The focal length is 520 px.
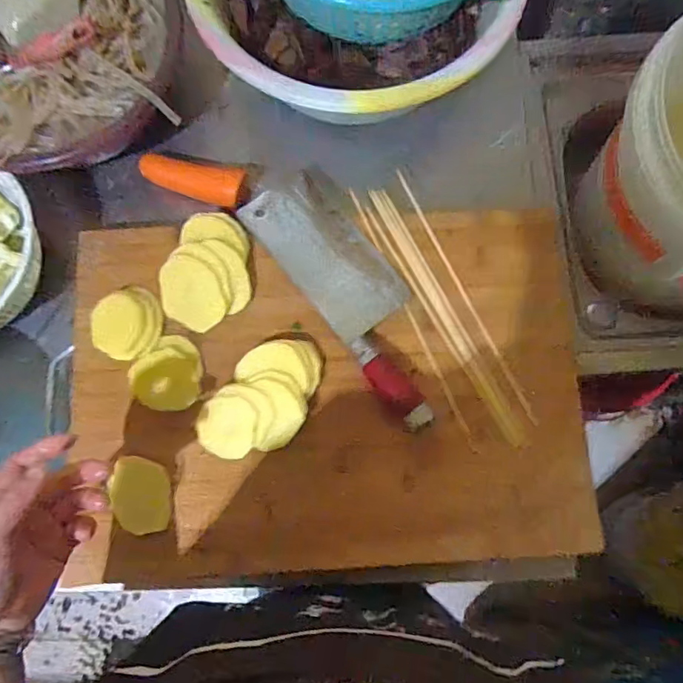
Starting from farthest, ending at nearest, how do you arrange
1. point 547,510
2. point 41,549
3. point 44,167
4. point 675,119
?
point 675,119, point 44,167, point 547,510, point 41,549

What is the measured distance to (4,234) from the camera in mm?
568

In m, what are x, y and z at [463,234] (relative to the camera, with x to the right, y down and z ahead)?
(0.131, -0.115, 0.561)

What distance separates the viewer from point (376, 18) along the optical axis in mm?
535

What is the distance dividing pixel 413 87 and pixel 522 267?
0.217 meters

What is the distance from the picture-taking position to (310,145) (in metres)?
0.623

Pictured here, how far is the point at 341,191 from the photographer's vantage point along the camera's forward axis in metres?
0.577

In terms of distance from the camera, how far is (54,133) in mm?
536

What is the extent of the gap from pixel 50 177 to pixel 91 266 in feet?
0.353

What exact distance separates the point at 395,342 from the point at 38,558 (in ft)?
1.154

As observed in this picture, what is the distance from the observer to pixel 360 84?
0.575 metres

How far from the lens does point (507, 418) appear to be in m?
0.520

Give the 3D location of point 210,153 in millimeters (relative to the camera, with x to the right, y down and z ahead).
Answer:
(-156, -223, 621)

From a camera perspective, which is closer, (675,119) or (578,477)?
(578,477)

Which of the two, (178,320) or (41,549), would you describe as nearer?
(41,549)

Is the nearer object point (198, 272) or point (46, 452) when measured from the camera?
point (46, 452)

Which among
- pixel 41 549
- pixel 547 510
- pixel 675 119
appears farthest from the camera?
pixel 675 119

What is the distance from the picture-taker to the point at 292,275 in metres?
0.556

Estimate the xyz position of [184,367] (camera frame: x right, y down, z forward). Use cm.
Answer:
(-16.2, 2.7, 53.8)

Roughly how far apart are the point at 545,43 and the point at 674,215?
575 mm

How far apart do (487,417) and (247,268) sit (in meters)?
0.291

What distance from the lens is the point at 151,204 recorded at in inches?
25.55

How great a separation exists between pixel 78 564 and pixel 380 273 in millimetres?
412
